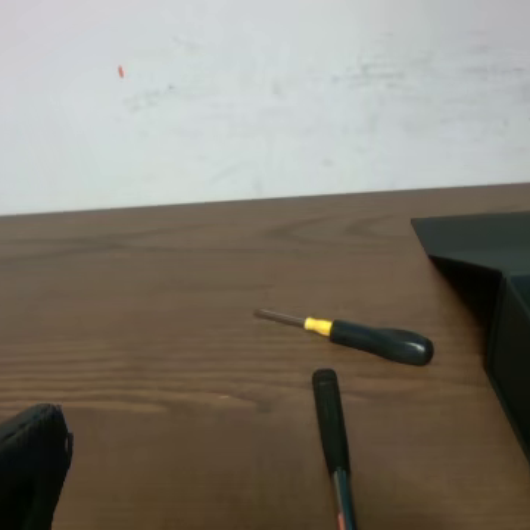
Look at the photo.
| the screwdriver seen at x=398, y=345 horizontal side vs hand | right |
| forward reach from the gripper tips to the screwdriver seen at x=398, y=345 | 21.4 centimeters |
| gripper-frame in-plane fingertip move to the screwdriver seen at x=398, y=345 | 6.9 centimeters right and 13.1 centimeters down |
